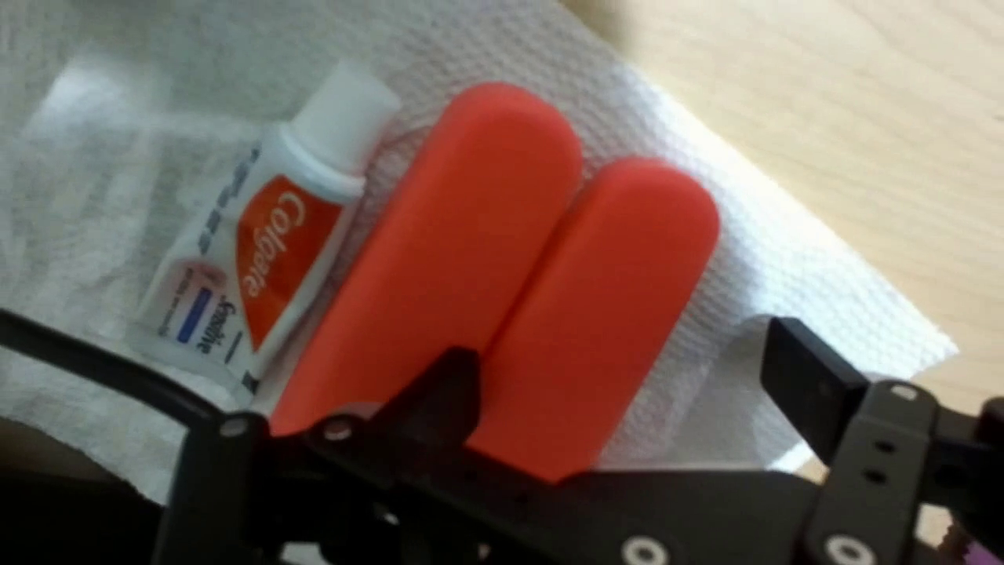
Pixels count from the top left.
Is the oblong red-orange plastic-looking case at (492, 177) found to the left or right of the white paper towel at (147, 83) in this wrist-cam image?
right
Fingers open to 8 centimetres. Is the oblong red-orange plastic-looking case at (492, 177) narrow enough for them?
yes
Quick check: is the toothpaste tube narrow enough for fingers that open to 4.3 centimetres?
yes
